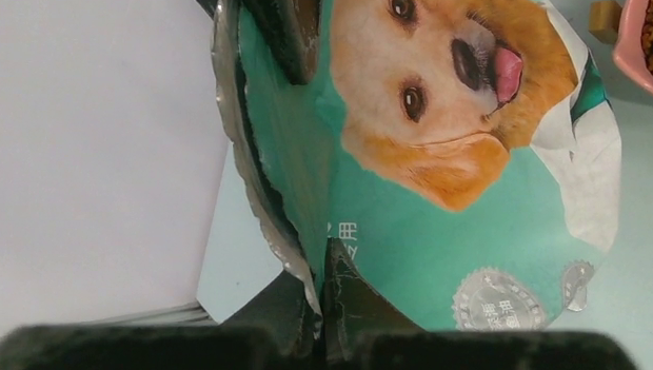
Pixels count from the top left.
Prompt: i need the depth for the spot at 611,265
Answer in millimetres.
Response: 353 mm

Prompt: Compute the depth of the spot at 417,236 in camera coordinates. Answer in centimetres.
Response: 17.5 cm

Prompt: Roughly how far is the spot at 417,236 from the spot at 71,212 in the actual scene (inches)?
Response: 23.8 in

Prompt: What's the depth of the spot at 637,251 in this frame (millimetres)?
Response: 341 mm

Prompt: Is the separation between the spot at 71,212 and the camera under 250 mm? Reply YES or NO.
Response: NO

